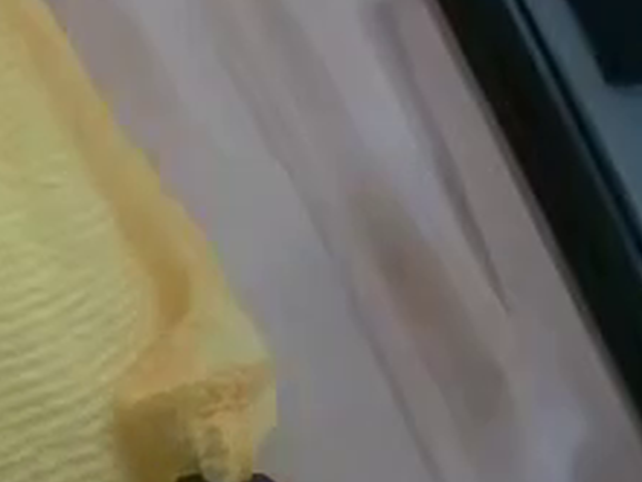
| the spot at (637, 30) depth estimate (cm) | 269 |
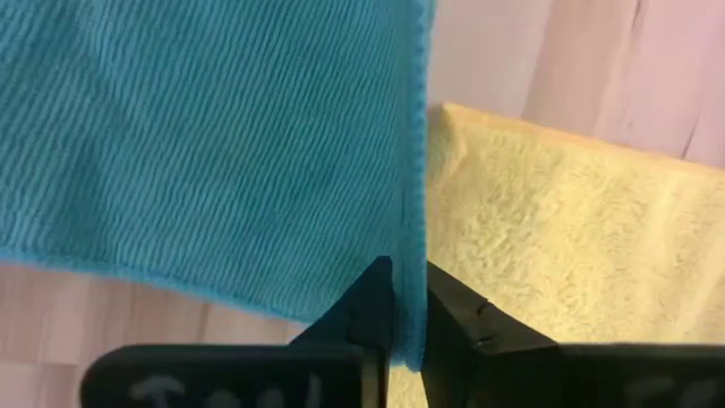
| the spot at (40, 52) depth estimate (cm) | 10 |
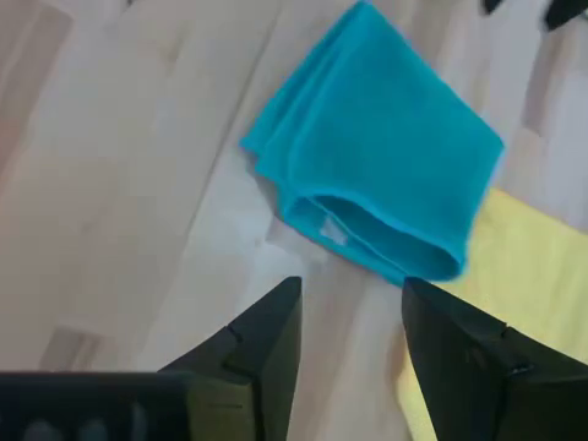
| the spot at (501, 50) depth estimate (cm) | 33 |
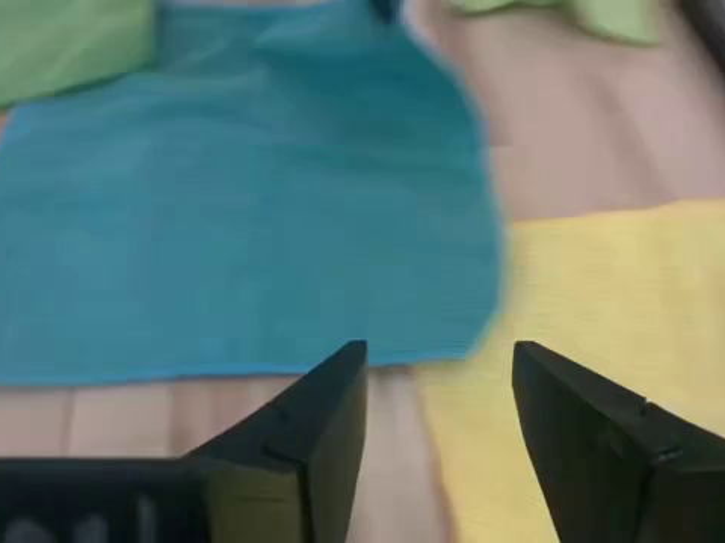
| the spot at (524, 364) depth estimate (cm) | 9 |
